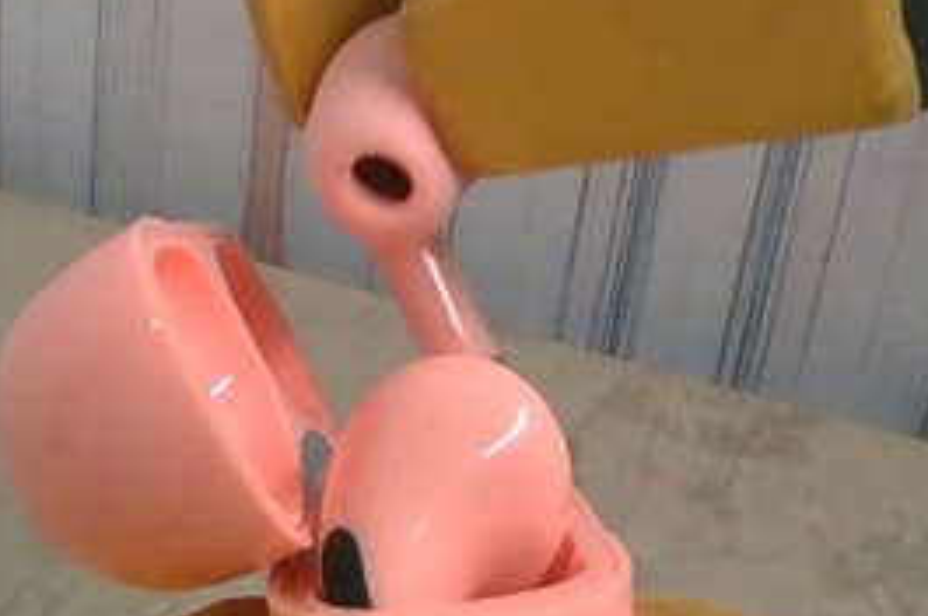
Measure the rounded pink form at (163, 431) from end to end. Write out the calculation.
Physical size: about 2.0 cm
Endpoints: (74, 263), (240, 576)
Size in the image = sqrt((240 - 74)^2 + (576 - 263)^2) = 354 px
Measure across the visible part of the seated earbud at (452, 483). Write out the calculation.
Physical size: about 1.4 cm
Endpoints: (327, 483), (569, 483)
Size in the image = 569 - 327 = 242 px
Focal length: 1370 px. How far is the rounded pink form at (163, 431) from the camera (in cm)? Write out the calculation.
Distance from the camera = focal length * physical size / size in the image = 1370 * 2.0 / 354 = 7.7 cm
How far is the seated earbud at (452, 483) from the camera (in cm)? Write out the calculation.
Distance from the camera = focal length * physical size / size in the image = 1370 * 1.4 / 242 = 7.9 cm
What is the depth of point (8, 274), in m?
0.720
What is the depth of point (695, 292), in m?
0.770
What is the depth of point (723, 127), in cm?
10.9
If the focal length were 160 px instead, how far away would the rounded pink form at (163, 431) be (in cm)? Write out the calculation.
Distance from the camera = focal length * physical size / size in the image = 160 * 2.0 / 354 = 0.9 cm
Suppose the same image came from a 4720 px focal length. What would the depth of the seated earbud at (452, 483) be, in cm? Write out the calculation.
Distance from the camera = focal length * physical size / size in the image = 4720 * 1.4 / 242 = 27.3 cm
